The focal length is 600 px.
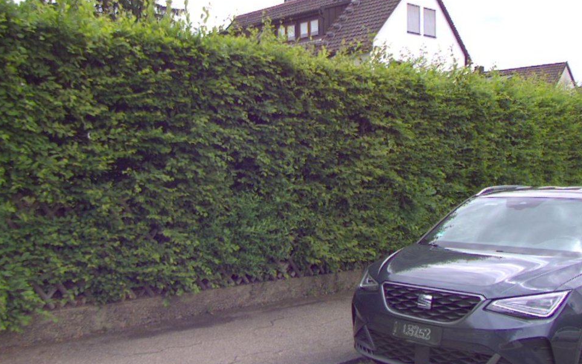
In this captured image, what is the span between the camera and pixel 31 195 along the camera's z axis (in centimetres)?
492

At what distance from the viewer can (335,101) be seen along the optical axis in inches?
292

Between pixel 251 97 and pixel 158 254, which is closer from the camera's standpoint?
pixel 158 254

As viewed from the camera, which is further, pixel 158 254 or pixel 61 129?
pixel 158 254

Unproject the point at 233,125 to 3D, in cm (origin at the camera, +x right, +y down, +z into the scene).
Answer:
(-62, -58, 641)

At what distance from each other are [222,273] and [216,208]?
763 mm

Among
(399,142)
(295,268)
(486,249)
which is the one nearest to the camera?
(486,249)

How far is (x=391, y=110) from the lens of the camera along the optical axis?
8467 millimetres

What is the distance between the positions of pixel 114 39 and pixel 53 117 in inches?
33.7

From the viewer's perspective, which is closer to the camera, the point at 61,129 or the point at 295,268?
the point at 61,129

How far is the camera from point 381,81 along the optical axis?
7.92 meters

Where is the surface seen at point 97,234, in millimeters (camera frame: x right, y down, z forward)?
(-1775, 465, 5334)

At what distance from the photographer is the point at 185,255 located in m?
6.03

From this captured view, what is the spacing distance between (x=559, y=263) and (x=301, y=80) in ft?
12.0

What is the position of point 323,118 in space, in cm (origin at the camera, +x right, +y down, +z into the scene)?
(37, -73, 734)

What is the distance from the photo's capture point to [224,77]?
242 inches

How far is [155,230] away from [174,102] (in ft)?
4.09

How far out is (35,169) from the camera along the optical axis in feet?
15.7

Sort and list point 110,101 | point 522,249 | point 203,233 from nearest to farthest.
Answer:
point 522,249, point 110,101, point 203,233

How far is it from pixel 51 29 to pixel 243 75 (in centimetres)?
210

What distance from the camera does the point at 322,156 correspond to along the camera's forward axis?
739cm

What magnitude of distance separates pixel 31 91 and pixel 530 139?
9.38m

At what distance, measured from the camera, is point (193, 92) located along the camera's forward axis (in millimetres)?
5902
